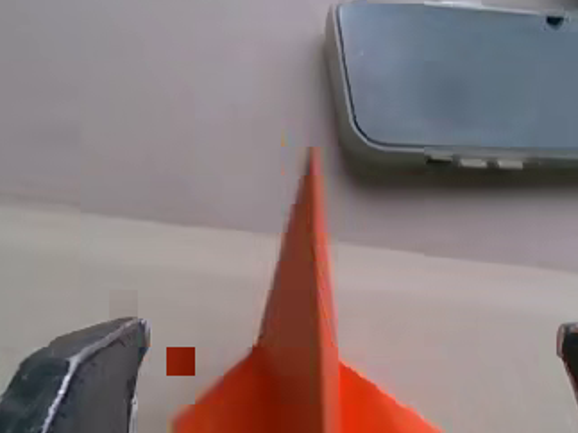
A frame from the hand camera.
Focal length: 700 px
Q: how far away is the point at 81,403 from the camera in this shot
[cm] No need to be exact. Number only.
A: 7
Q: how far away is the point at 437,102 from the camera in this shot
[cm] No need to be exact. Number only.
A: 23
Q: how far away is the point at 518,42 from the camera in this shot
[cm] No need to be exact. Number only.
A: 25
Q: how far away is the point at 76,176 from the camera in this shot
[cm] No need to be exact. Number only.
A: 22
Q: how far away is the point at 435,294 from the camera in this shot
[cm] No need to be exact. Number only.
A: 20
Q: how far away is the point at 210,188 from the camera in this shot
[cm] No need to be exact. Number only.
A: 22
